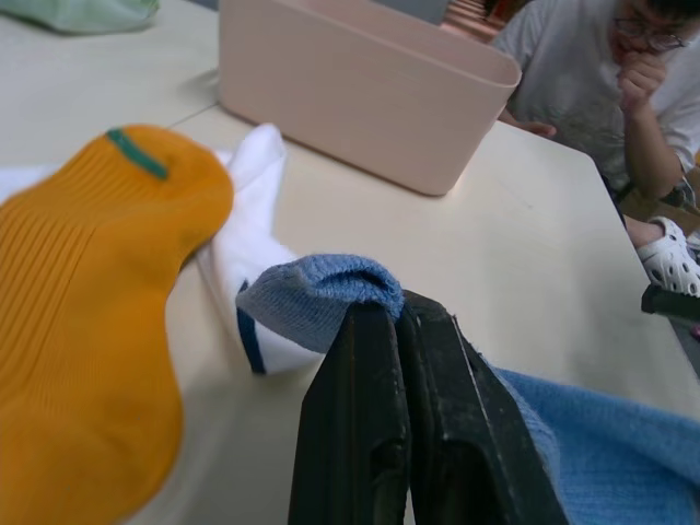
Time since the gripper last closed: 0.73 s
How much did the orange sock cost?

I can't tell the orange sock's price from a photo.

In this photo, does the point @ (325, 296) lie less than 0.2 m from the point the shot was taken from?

Yes.

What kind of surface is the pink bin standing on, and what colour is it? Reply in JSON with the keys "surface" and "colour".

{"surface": "tabletop", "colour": "off-white"}

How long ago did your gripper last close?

0.73 s ago

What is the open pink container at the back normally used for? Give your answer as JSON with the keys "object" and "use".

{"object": "pink open-topped bin", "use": "storing or holding small items"}

